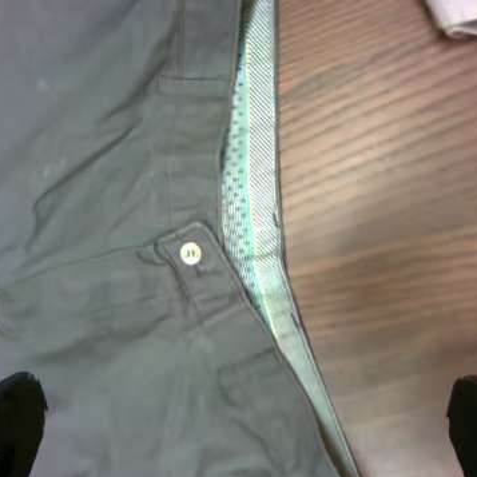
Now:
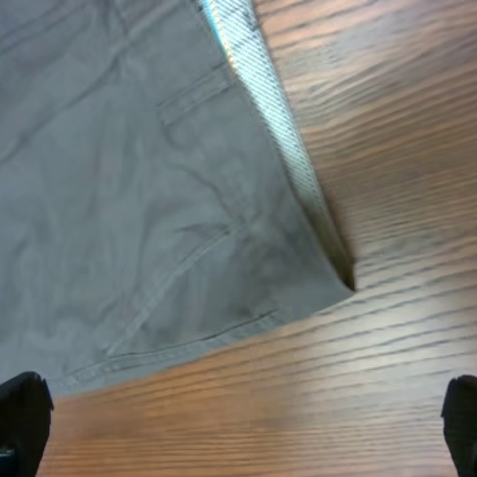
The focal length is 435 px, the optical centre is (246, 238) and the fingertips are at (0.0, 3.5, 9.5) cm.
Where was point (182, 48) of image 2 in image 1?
[243, 335]
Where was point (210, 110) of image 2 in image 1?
[261, 380]
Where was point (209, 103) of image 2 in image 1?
[260, 375]
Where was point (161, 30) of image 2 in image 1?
[228, 322]
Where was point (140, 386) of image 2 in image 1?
out of view
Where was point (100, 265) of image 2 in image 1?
out of view
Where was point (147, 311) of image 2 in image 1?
out of view
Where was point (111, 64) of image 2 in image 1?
[186, 342]
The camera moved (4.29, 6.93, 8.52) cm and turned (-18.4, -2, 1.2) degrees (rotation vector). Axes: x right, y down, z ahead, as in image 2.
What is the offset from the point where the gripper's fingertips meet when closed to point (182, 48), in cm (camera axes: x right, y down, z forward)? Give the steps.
Match in image 1: (243, 335)
Lens distortion: small
Without the rotation = (243, 335) rotated by (18.4, 2, -1.2) degrees = (259, 193)
Parallax in y = 193 − 48 = 145 px
Pixels from centre = 193 − 238 = -45 px
Depth = (focal length × move down − pixels from centre × move ahead) / parallax = (435 × 6.93 − (-45) × 8.52) / 145 = (3014.55 − (-383.4)) / 145 = 3397.95 / 145 = 23.4 cm
Right of the camera = (x − centre x) × depth / focal length = (182 − 246) × 23.4 / 435 = -3.4 cm
Down from the camera = (y − centre y) × depth / focal length = (48 − 238) × 23.4 / 435 = -10.2 cm
From the fingertips = (right, down, depth) − fingertips = (-3.4, -10.2, 23.4) − (0.0, 3.5, 9.5) = (-3.4, -13.7, 13.9) cm
Is that point where the fingertips would close? no
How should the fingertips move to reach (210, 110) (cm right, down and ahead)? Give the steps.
Match in image 1: (261, 380)
Lens distortion: small
Without the rotation = (261, 380) rotated by (18.4, 2, -1.2) degrees = (277, 235)
Parallax in y = 235 − 110 = 125 px
Pixels from centre = 235 − 238 = -3 px
Depth = (focal length × move down − pixels from centre × move ahead) / parallax = (435 × 6.93 − (-3) × 8.52) / 125 = (3014.55 − (-25.56)) / 125 = 3040.11 / 125 = 24.3 cm
Right of the camera = (x − centre x) × depth / focal length = (210 − 246) × 24.3 / 435 = -2.0 cm
Down from the camera = (y − centre y) × depth / focal length = (110 − 238) × 24.3 / 435 = -7.2 cm
From the fingertips = (right, down, depth) − fingertips = (-2.0, -7.2, 24.3) − (0.0, 3.5, 9.5) = (-2.0, -10.7, 14.8) cm
Is that point where the fingertips would close? no
